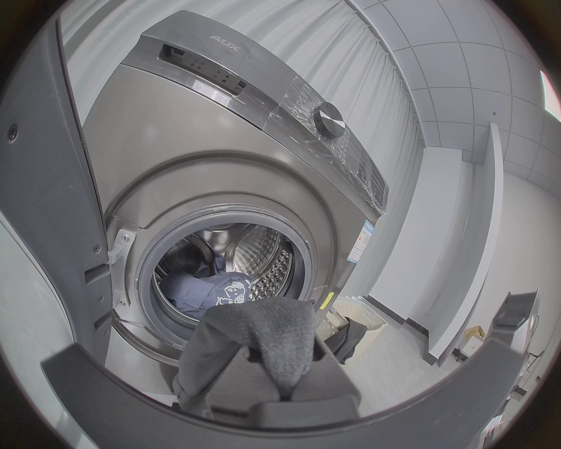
Quick sanity check: the point at (370,291) more than 200 inches out from the camera? Write 1 for yes and 0 for no.
Answer:
0
Give me the range from the camera to the point at (257,147). No need to be exact. Don't use digits.
Answer:
seven inches
What's the spatial distance between the point at (153,265) and the point at (257,147)? No need to be exact. Don't use digits.
Answer:
eight inches
Compute the depth of the point at (165,331) in camera coordinates. No need to be exact. Don't use digits.
Answer:
eight inches
How far is the point at (153,265) from where the picture was taken? No need to be exact. Don't use digits.
Answer:
seven inches
Identify the one closer to the camera: the point at (411,267) or the point at (276,145).
Answer:
the point at (276,145)
